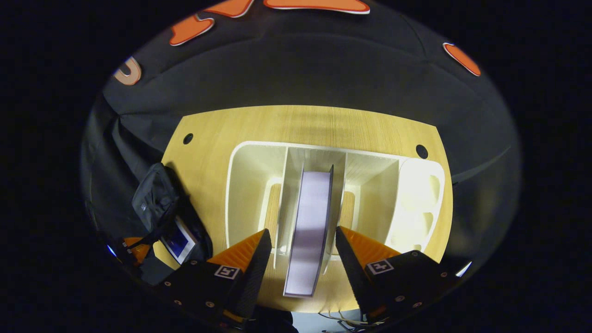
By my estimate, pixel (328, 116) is 397 millimeters from the camera.
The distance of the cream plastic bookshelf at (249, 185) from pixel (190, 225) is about 269 millimeters.
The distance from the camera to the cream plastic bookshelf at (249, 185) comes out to 280 millimeters.
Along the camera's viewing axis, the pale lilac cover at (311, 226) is 114 millimeters out.
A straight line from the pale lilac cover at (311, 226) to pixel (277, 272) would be 328 millimeters long.
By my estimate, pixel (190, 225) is 327 millimeters from the camera.
